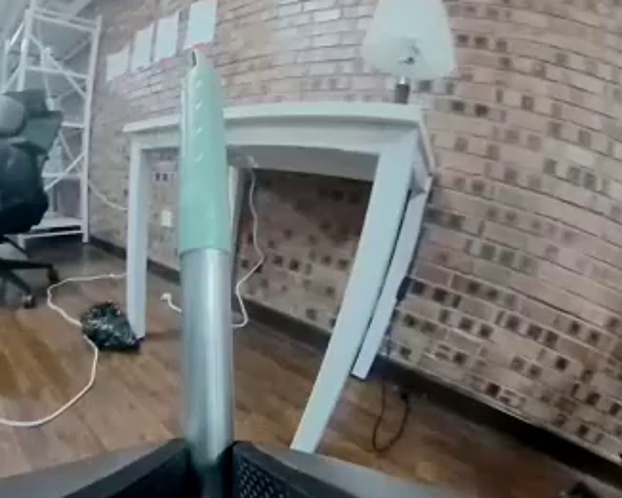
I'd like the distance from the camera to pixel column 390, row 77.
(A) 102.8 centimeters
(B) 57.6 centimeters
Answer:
(A)
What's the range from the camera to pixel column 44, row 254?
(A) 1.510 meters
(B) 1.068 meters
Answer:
(A)
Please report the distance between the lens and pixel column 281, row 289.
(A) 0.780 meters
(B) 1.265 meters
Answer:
(B)
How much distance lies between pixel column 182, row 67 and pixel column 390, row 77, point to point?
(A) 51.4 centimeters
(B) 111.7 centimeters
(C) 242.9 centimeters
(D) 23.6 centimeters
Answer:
(B)
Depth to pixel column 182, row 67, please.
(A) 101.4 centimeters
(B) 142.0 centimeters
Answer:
(B)
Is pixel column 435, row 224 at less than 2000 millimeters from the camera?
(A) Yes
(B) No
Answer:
(A)
